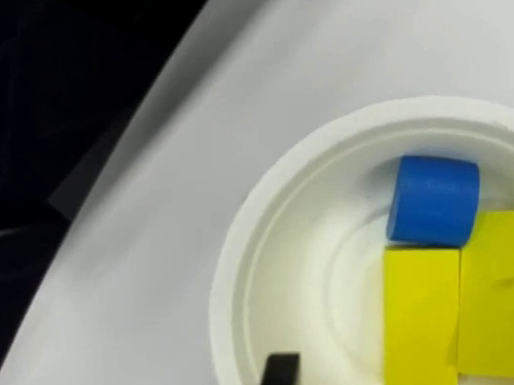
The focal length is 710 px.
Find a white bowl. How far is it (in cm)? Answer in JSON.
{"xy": [303, 277], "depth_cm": 29.1}
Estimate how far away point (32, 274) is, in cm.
102.0
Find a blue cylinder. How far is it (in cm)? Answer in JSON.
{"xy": [435, 199], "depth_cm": 26.4}
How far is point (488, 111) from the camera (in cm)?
23.5
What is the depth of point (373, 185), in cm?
28.3
